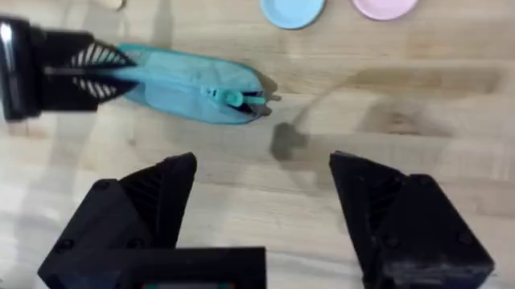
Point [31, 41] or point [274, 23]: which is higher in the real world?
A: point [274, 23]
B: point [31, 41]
B
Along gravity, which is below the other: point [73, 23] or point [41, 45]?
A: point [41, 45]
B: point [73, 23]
B
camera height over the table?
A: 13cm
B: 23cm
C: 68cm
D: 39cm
D
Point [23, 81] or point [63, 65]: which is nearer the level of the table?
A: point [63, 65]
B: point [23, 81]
A
